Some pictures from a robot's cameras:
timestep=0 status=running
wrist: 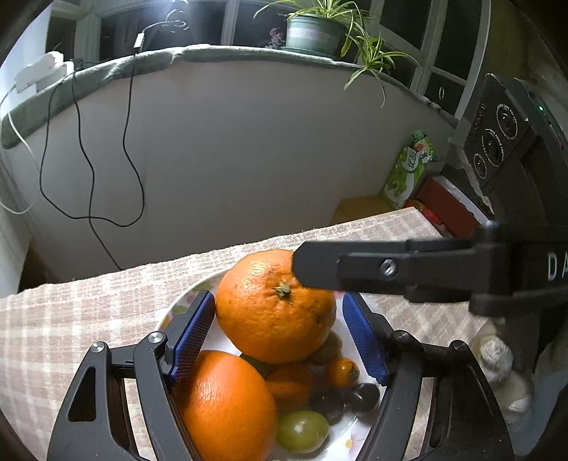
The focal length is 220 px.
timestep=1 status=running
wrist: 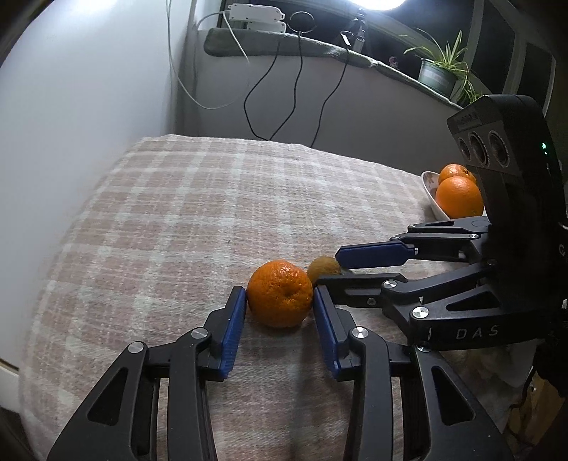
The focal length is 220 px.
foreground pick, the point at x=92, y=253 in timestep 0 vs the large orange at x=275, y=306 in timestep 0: The large orange at x=275, y=306 in timestep 0.
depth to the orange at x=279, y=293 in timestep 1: 11.1 cm.
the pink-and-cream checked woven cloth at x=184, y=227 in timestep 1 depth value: 15.9 cm.
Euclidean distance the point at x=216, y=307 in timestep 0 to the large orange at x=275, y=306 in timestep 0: 3.5 cm.
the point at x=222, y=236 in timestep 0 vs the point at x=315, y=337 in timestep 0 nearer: The point at x=315, y=337 in timestep 0.
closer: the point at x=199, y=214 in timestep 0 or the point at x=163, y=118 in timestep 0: The point at x=163, y=118 in timestep 0.
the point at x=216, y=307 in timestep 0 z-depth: 11.2 cm.
